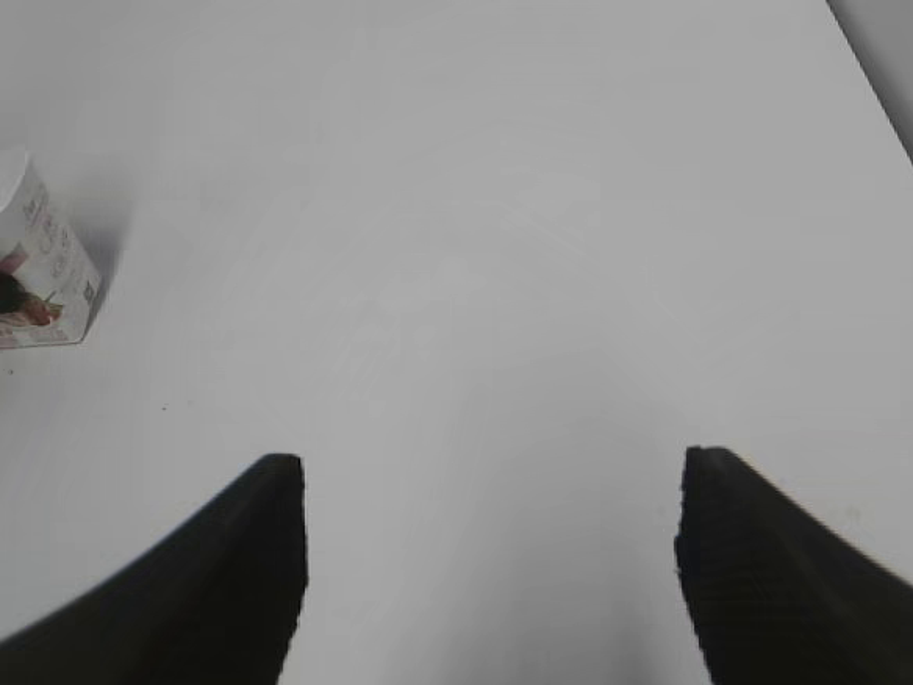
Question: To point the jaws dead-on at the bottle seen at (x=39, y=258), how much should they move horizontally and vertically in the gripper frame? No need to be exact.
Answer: Left: 23 cm / down: 5 cm

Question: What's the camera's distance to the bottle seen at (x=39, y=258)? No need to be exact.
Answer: 39 cm

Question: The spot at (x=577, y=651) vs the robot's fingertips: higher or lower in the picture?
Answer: Lower

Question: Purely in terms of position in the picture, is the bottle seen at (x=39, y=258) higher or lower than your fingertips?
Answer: Higher

